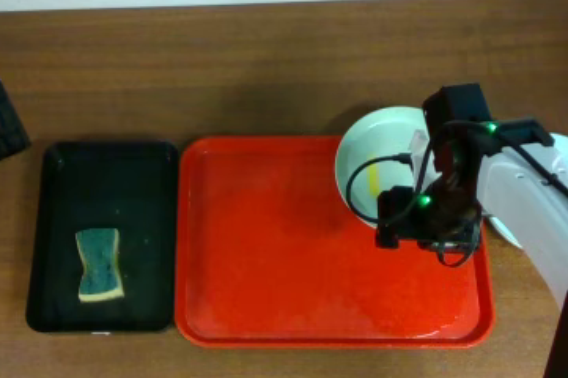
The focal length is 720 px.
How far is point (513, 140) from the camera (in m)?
0.625
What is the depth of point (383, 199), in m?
0.826
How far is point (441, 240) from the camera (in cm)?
79.6
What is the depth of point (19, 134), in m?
0.641
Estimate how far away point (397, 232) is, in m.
0.790
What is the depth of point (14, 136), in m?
0.641
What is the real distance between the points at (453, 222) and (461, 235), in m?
0.055
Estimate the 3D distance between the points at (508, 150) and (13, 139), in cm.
43.3
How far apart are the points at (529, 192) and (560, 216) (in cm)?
3.7
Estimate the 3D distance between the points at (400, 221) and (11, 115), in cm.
42.2
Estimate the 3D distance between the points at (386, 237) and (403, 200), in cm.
4.5
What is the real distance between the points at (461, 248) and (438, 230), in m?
0.047
